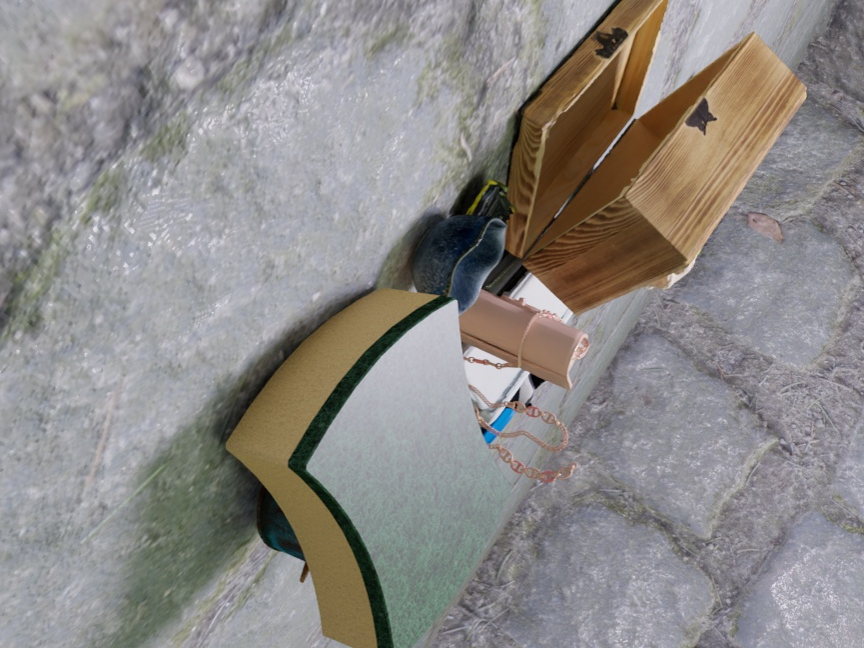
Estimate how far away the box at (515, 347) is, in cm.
112.4
